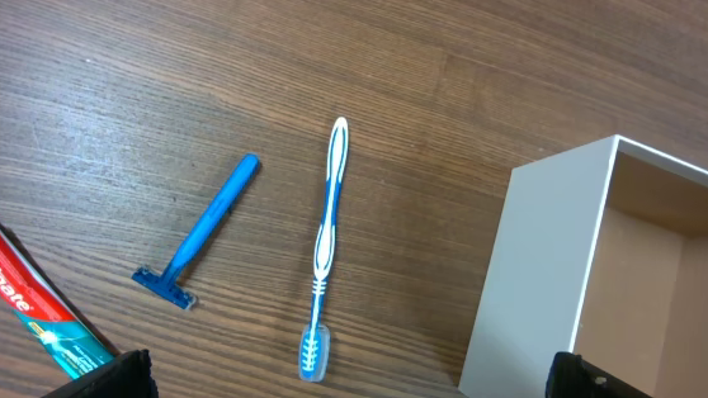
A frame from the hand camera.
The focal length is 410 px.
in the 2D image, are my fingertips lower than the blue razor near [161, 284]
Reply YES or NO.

YES.

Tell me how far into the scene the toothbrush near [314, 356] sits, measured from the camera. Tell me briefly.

Estimated at 27.4 centimeters.

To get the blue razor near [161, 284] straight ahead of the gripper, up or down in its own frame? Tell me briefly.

Shift down.

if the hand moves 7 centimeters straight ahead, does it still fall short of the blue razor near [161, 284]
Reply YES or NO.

YES.

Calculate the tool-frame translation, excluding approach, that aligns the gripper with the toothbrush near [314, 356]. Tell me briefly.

Move 2.5 centimeters to the left and 12.6 centimeters down.

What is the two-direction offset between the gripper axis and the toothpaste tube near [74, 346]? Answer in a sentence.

It's 17.0 centimeters to the left and 10.4 centimeters down in the gripper's frame.

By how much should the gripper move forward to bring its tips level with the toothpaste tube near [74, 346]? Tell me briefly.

12.1 centimeters more.

